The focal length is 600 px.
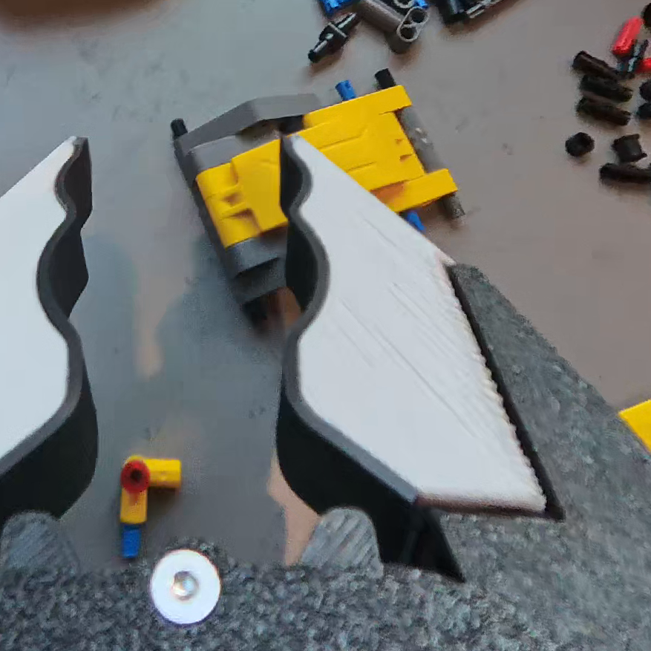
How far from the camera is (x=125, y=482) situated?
162 mm

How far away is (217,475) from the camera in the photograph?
0.179 m

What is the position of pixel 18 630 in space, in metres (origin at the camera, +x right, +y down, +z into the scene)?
(-0.025, 0.024, 0.050)

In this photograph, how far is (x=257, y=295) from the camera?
17.8cm

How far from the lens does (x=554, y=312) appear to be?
212mm

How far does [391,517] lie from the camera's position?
2.88 inches

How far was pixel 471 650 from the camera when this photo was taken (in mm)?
58

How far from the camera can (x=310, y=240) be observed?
0.335 feet

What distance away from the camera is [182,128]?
0.179 metres

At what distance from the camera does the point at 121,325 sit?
0.174 m
